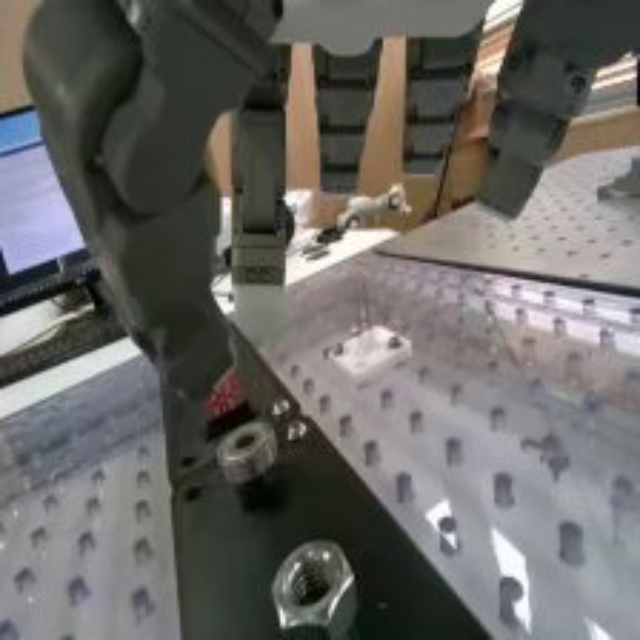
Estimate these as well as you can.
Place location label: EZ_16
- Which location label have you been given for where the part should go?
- EZ_16
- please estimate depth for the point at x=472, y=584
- 11.0 centimetres
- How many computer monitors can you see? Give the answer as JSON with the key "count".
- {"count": 1}
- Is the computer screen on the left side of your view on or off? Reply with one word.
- On
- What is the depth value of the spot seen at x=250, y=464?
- 14.7 centimetres
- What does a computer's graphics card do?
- It processes and renders the images that are shown on a display.
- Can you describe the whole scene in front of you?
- Dark grey robotic fingers hang over a black bar that has a shiny metal nut and a round metal piece on it. Around the bar are clear surfaces with rows of holes, with a small white piece resting on one of them. A lit computer screen is on the left, and a wood-toned wall is in the background.
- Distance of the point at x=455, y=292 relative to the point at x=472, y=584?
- 19.9 centimetres
